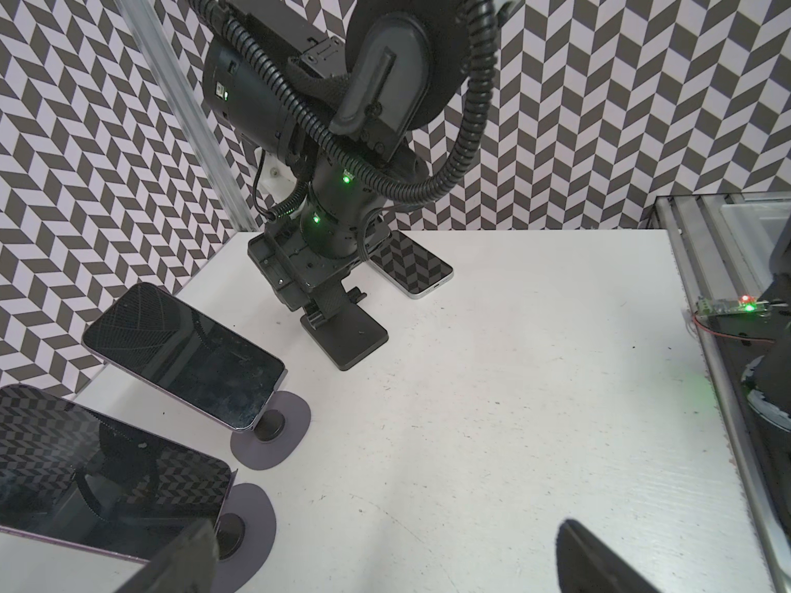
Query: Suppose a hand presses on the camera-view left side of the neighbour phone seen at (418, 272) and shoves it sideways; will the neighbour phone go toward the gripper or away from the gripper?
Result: away from the gripper
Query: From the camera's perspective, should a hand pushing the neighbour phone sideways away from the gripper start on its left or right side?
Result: left
